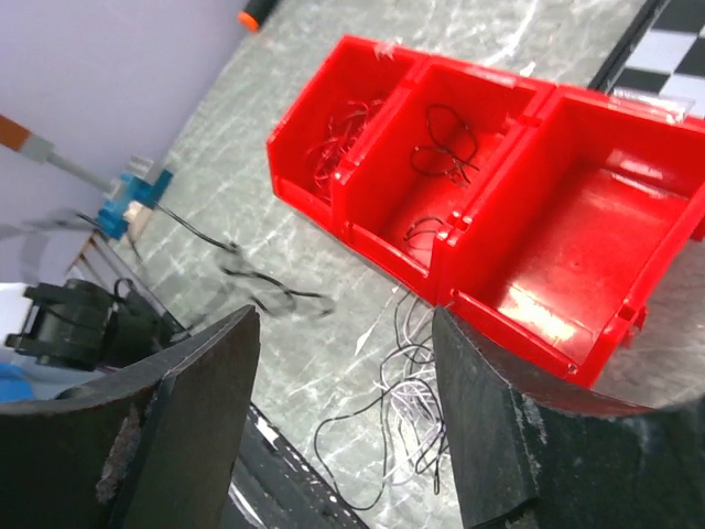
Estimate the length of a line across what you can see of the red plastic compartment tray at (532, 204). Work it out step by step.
Physical size ≈ 18.1 cm
Edges: (421, 296), (548, 82)
Size in the image = √((548 − 421)² + (296 − 82)²) = 249 px
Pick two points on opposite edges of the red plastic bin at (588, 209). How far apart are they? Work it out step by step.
Physical size ≈ 11.8 cm
Edges: (495, 172), (665, 269)
Size in the image = √((665 − 495)² + (269 − 172)²) = 196 px
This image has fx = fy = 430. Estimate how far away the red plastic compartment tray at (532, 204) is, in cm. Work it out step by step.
Distance = focal length × physical size ÷ size in the image = 430 × 18.1 ÷ 249 = 31.3 cm
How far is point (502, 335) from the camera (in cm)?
29.9
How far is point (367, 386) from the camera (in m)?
0.378
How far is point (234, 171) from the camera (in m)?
0.591
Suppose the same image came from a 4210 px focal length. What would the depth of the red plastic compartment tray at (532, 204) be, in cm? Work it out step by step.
Distance = focal length × physical size ÷ size in the image = 4210 × 18.1 ÷ 249 = 306.0 cm
